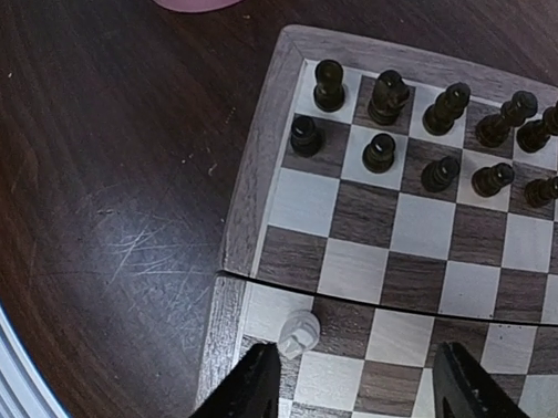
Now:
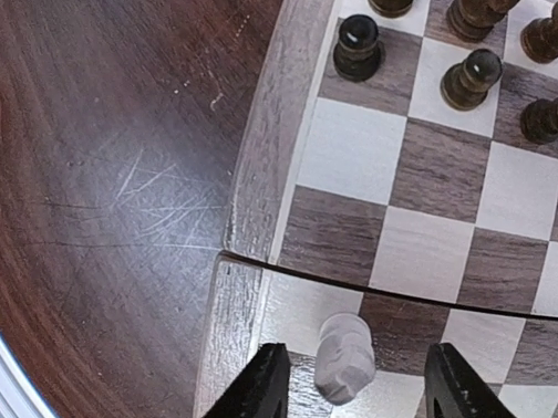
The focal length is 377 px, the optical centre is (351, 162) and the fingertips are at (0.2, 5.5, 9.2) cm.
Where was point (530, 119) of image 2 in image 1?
[425, 176]
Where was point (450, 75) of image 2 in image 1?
[366, 150]
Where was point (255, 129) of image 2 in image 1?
[240, 189]
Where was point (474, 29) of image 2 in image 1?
[384, 117]
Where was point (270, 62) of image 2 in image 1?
[250, 144]
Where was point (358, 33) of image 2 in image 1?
[302, 128]
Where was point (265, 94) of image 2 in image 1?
[246, 165]
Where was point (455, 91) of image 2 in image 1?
[369, 161]
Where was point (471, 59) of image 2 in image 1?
[374, 140]
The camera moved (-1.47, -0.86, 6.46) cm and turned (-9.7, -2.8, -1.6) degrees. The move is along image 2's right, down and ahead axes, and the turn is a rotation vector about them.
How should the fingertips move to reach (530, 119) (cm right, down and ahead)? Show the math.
Same point in image 1: (425, 176)
Lens distortion: too large to triangulate
Depth by eye: about 11.8 cm
Right of the camera: about 6.1 cm
Down from the camera: about -1.5 cm
Offset = (right, down, depth) - fingertips = (6.1, -1.5, 11.8) - (0.2, 5.5, 9.2) = (5.9, -7.0, 2.6) cm
Would the fingertips close on that exact spot? no
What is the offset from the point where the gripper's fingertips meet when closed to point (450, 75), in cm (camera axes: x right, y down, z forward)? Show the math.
Same point in image 1: (366, 150)
Lens distortion: small
Corrected for the turn = (366, 150) rotated by (9.7, 2.8, 1.6) degrees = (386, 86)
Disparity in x = 386 - 450 = -64 px
Pixels from centre = 386 - 351 = 35 px
Depth = (focal length * move right - pixels from centre * move ahead) / disparity = (377 * (-1.47) - 35 * 6.46) / (-64) = (-554.19 - 226.1) / (-64) = -780.29 / (-64) = 12.2 cm
Right of the camera = (x - centre x) * depth / focal length = (450 - 351) * 12.2 / 377 = 3.2 cm
Down from the camera = (y - centre y) * depth / focal length = (75 - 162) * 12.2 / 377 = -2.8 cm
Offset = (right, down, depth) - fingertips = (3.2, -2.8, 12.2) - (0.2, 5.5, 9.2) = (3.0, -8.3, 3.0) cm
Would the fingertips close on that exact spot? no
